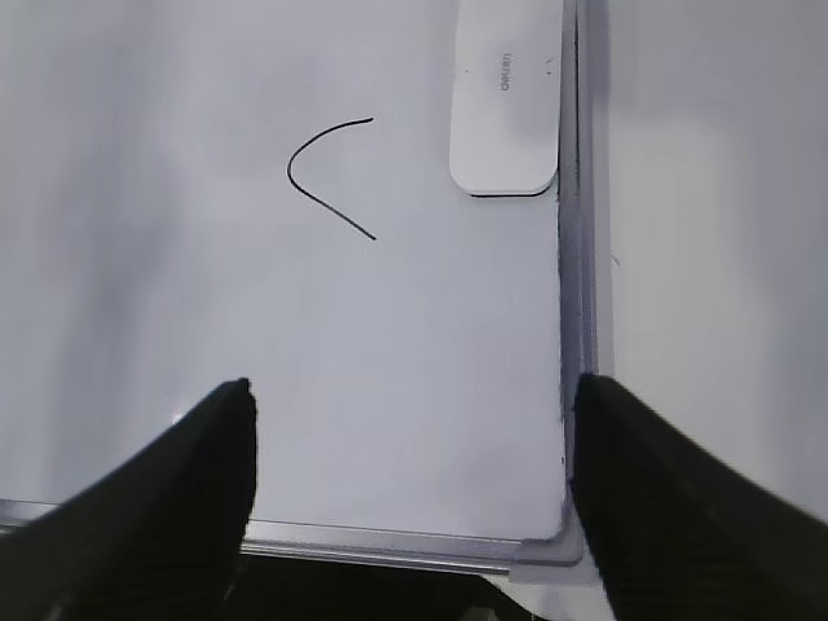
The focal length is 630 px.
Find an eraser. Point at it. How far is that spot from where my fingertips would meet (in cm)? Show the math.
Where the fingertips would meet: at (410, 420), depth ≈ 12.1 cm
Eraser: at (509, 96), depth ≈ 36.8 cm
Ahead = object depth − fingertip depth = 36.8 − 12.1 = 24.7 cm
Right of the fingertips ≈ 5.4 cm
Down from the fingertips ≈ -13.6 cm
Total distance = √(ahead² + right² + down²) = √(24.7² + 5.4² + (-13.6)²) = 28.7 cm
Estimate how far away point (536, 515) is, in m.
0.34
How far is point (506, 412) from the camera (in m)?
0.36
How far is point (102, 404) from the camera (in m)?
0.42
